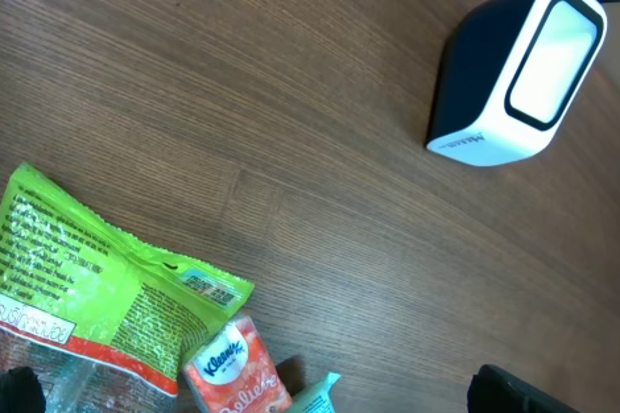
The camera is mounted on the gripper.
- How much space is there between your fingertips and the green plastic snack packet located at [91, 308], in centimeters?
= 14.0
